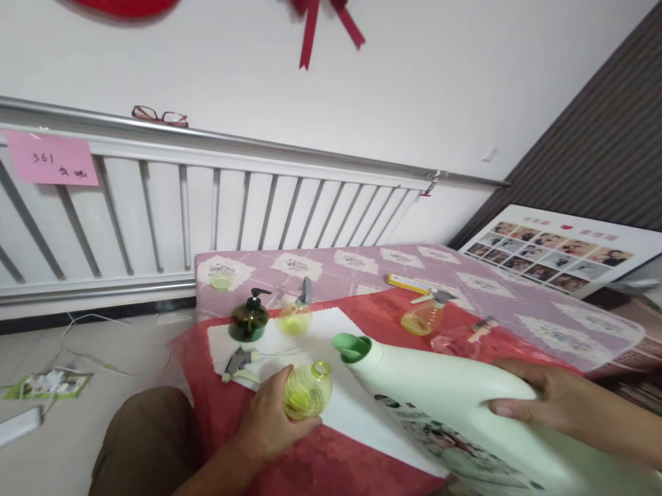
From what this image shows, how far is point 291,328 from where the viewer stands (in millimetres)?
529

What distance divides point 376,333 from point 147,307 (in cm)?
101.9

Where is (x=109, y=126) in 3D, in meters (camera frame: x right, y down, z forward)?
(-0.536, -0.400, 0.420)

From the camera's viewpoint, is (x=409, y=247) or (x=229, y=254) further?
(x=409, y=247)

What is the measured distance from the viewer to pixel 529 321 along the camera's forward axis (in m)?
0.935

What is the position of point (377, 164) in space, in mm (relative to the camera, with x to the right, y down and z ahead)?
(179, -455, 973)

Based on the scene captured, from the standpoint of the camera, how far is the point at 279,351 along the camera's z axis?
0.455 meters

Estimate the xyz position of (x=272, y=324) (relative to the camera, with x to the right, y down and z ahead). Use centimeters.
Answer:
(-14.8, 25.6, 52.9)

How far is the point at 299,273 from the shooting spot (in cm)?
81.1

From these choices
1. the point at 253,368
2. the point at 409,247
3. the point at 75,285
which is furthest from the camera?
the point at 409,247

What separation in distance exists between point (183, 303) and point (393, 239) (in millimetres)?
1285

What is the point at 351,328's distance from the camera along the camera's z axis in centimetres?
59.7

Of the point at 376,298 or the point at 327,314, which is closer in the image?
the point at 327,314

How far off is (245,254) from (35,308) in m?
0.856

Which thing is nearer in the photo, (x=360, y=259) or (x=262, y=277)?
(x=262, y=277)

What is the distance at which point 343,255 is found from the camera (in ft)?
3.547

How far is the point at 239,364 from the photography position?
0.393 meters

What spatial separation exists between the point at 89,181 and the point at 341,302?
833 millimetres

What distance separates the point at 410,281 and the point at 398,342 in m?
0.373

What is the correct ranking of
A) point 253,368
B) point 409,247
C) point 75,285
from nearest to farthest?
point 253,368, point 75,285, point 409,247

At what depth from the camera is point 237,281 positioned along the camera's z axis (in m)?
0.654

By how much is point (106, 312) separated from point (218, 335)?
82.4 centimetres

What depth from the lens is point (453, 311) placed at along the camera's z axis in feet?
2.768
